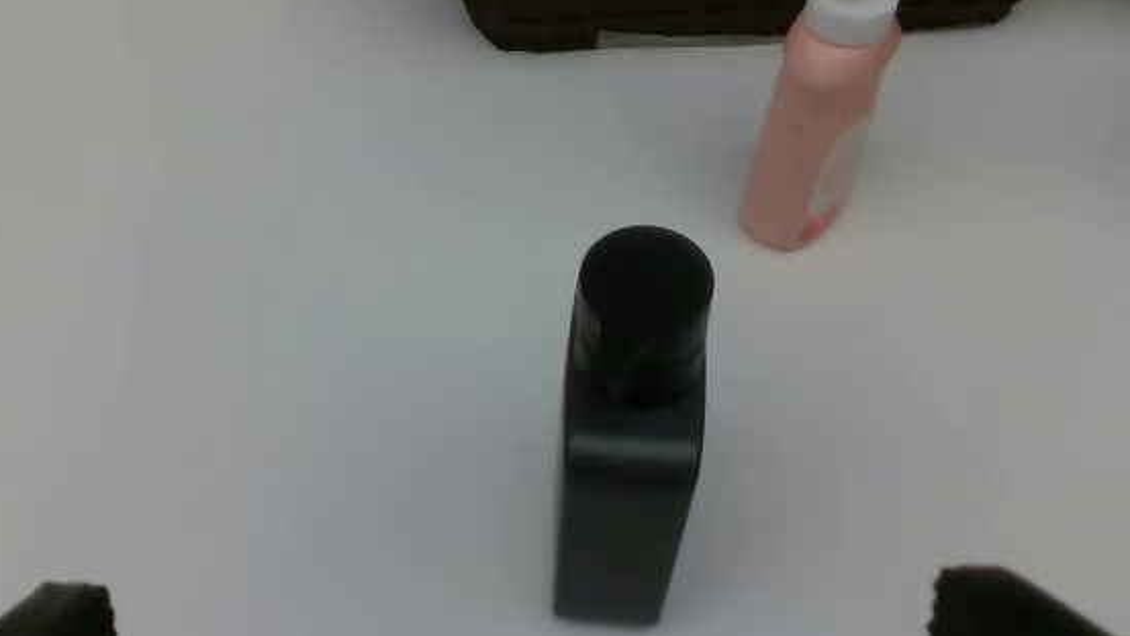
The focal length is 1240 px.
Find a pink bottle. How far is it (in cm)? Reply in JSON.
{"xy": [840, 43], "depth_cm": 38.3}
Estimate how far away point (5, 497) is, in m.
0.402
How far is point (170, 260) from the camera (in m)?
0.465
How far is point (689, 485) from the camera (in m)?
0.296
